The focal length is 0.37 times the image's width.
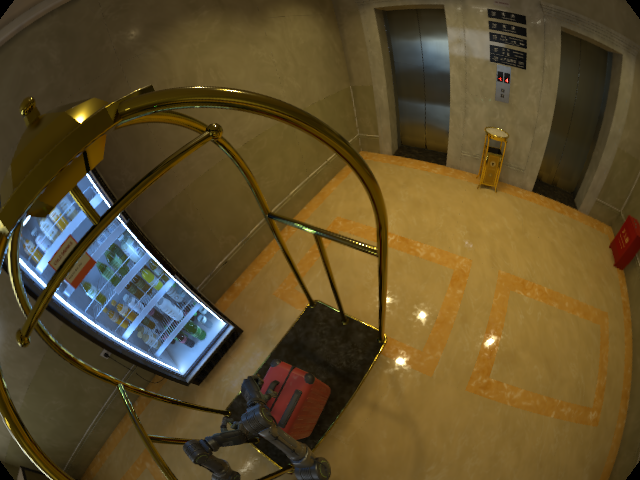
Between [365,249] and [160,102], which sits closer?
[160,102]

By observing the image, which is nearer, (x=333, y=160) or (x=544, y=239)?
(x=544, y=239)

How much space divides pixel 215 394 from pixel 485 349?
7.051 feet

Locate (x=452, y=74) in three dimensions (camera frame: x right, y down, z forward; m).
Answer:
(1.534, -1.916, 1.928)

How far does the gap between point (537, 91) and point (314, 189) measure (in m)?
3.059

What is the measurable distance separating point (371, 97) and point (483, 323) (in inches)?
119.26

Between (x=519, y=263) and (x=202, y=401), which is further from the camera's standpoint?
(x=519, y=263)

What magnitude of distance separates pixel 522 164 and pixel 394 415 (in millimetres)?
3109

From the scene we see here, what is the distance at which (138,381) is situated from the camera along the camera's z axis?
1.487m

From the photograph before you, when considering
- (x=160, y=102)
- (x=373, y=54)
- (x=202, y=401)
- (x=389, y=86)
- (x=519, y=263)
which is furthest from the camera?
(x=389, y=86)

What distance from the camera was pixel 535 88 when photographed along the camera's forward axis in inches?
54.07

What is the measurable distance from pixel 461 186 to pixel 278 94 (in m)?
2.395

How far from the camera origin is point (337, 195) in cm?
289.9

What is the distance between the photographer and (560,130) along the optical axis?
5.372 feet

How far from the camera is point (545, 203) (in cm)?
201.4

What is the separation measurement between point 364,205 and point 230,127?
1.673 metres

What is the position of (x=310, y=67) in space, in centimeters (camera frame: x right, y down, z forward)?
(-10.7, -194.7, 214.7)

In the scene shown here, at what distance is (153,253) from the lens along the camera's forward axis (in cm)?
97.9

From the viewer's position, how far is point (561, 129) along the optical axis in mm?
1618

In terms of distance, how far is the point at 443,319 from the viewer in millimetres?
1574

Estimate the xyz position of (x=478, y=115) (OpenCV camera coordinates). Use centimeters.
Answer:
(191.4, -150.4, 209.5)

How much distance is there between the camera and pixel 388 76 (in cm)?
251.9

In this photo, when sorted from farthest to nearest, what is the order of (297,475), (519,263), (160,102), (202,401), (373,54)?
(373,54)
(519,263)
(202,401)
(297,475)
(160,102)
